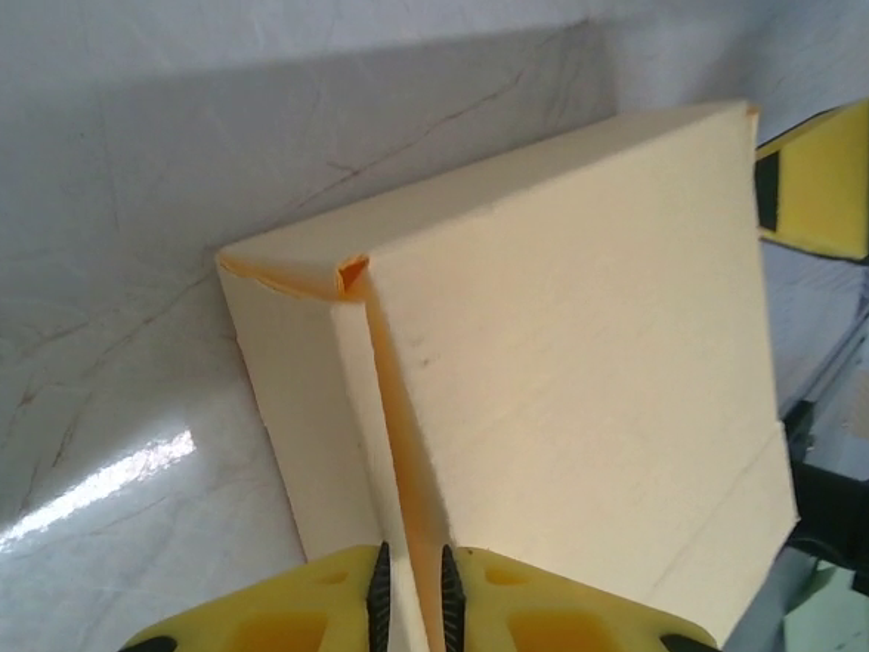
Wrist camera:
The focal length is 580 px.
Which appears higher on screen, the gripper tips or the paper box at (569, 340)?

the paper box at (569, 340)

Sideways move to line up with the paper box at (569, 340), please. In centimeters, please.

right: 3.0 centimetres

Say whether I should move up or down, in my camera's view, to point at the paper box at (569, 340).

up

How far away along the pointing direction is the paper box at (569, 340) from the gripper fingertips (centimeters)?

3.6 centimetres

